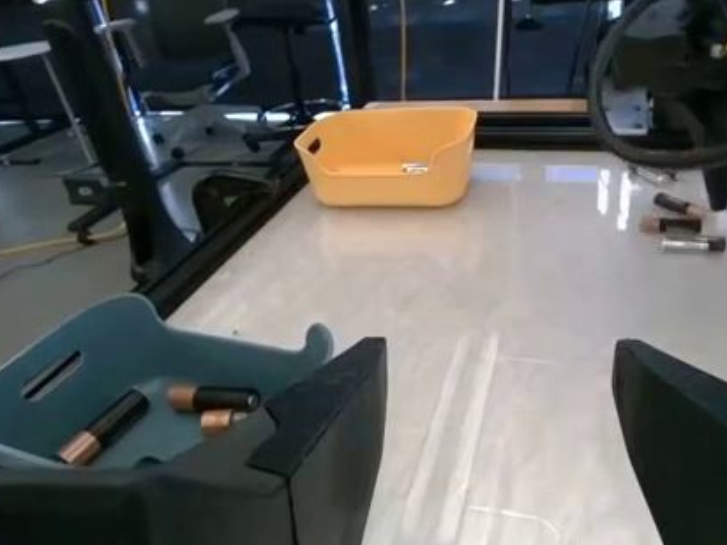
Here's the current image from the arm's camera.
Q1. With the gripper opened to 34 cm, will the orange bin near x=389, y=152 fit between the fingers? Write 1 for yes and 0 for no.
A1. 1

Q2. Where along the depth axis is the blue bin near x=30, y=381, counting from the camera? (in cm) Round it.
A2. 28 cm

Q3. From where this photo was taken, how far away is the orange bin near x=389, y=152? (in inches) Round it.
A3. 22 in

